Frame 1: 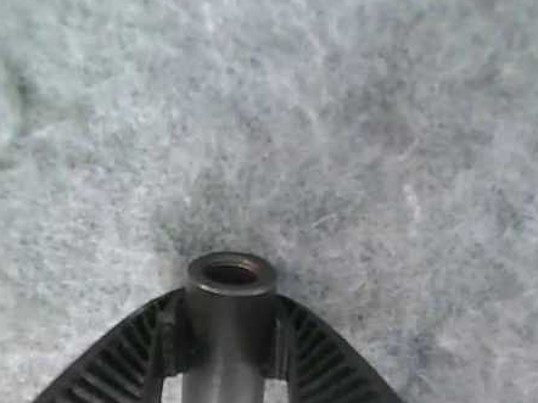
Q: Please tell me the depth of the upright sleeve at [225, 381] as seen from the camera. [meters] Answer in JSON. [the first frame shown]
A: {"result_m": 0.109}
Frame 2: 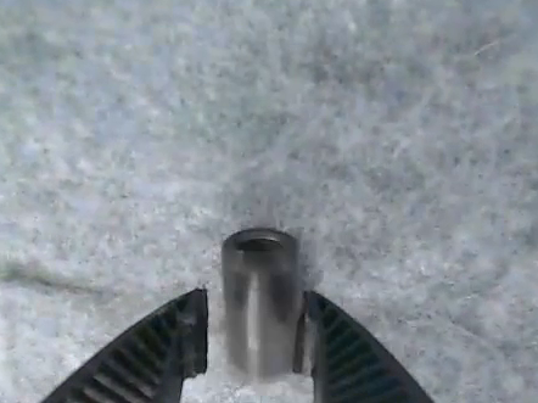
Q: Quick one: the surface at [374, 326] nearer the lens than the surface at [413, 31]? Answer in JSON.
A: {"result": false}
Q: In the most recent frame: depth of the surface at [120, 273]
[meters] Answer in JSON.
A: {"result_m": 0.141}
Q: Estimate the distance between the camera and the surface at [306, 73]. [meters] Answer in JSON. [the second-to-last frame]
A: {"result_m": 0.108}
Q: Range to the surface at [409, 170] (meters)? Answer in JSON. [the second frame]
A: {"result_m": 0.130}
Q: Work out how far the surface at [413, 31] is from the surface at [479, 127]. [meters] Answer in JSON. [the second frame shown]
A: {"result_m": 0.027}
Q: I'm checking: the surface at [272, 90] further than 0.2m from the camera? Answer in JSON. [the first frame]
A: {"result": false}
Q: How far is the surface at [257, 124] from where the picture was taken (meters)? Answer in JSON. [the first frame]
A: {"result_m": 0.111}
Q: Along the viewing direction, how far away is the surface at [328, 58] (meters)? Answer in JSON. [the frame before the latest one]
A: {"result_m": 0.107}
